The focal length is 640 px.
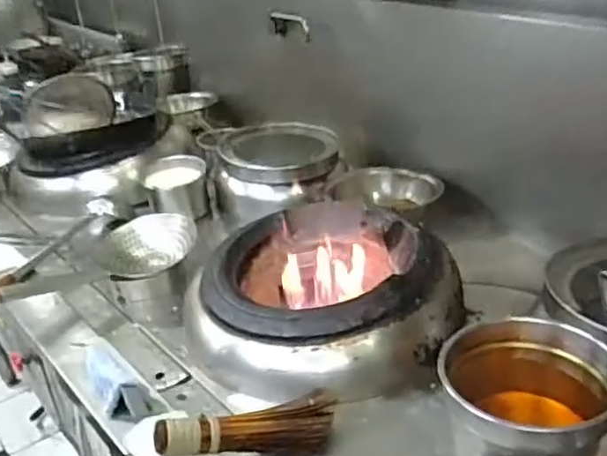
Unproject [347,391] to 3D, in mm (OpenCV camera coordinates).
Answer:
(78, 286, 1086)

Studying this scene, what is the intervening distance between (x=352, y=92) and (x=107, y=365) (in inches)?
56.74

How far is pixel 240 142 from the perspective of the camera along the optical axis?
1.980 meters

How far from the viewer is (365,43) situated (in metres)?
2.130

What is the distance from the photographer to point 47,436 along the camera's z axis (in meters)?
2.186

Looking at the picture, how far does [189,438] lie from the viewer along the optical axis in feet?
2.845

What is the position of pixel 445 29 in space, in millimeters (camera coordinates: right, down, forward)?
(390, -529, 1818)

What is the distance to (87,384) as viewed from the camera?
106.8cm

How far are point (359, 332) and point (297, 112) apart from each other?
152.9cm

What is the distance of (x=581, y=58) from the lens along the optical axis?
149.7cm

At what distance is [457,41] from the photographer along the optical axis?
1.797m

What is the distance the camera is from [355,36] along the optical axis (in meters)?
2.160

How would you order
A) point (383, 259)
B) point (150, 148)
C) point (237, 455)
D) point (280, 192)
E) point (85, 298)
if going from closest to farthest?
point (237, 455) < point (383, 259) < point (85, 298) < point (280, 192) < point (150, 148)

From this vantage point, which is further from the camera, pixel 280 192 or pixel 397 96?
pixel 397 96

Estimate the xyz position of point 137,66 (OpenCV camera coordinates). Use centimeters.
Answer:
(-66.9, -63.9, 274.2)

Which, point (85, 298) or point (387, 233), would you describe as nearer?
point (387, 233)

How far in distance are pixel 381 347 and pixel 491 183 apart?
86.3cm

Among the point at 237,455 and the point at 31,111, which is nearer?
the point at 237,455

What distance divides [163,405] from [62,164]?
1115mm

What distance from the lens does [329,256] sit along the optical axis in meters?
1.405

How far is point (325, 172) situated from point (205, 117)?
0.821 meters

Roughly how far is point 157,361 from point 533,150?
106.2 centimetres

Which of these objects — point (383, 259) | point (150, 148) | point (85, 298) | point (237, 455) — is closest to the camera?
point (237, 455)
